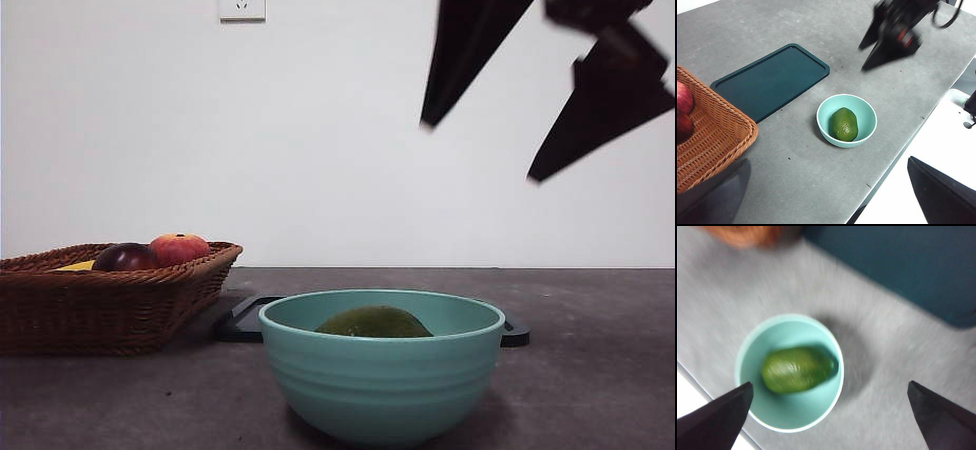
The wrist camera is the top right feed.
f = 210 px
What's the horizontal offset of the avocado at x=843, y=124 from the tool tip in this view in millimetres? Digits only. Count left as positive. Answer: -27
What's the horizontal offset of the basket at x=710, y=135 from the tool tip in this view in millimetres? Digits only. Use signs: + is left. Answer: 238
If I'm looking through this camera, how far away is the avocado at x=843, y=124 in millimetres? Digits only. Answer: 420
